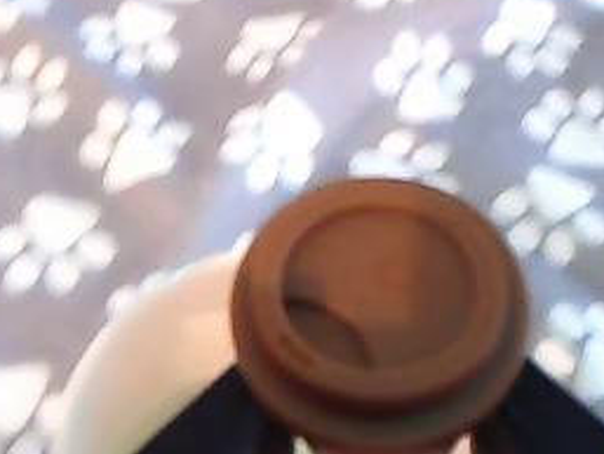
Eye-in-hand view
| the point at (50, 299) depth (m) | 0.30 |
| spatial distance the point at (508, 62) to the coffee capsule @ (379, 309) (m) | 0.27 |
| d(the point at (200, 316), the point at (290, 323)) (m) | 0.13 |
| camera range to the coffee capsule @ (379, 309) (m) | 0.10 |
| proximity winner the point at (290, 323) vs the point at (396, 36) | point at (290, 323) |
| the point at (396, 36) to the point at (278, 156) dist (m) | 0.06 |
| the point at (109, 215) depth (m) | 0.32 |
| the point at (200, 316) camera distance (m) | 0.23 |
